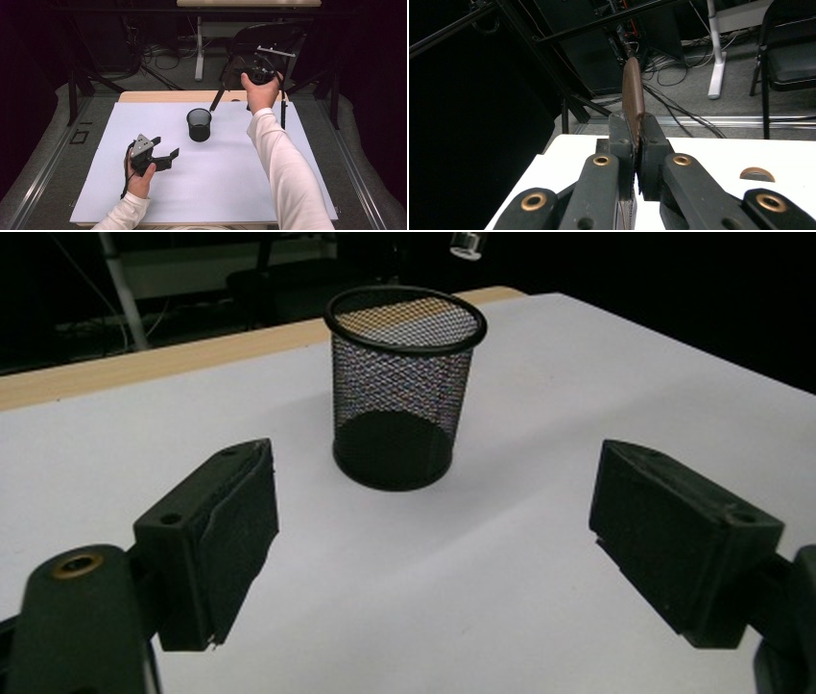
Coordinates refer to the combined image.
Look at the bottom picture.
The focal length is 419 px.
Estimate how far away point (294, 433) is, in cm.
30.1
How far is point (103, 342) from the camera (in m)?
1.621
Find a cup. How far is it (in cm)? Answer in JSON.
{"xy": [404, 388], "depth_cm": 21.8}
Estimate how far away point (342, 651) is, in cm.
18.6
